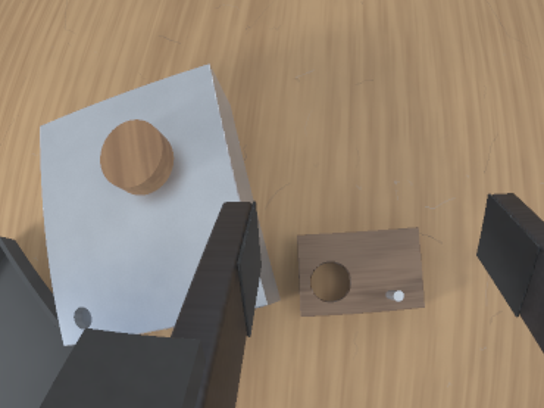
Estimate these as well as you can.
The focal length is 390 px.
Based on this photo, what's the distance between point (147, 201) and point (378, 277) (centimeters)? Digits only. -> 12
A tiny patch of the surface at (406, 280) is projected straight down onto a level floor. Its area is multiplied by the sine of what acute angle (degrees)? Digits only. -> 90
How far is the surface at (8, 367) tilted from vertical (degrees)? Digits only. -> 90
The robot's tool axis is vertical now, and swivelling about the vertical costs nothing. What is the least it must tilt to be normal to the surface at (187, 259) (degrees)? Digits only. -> 0
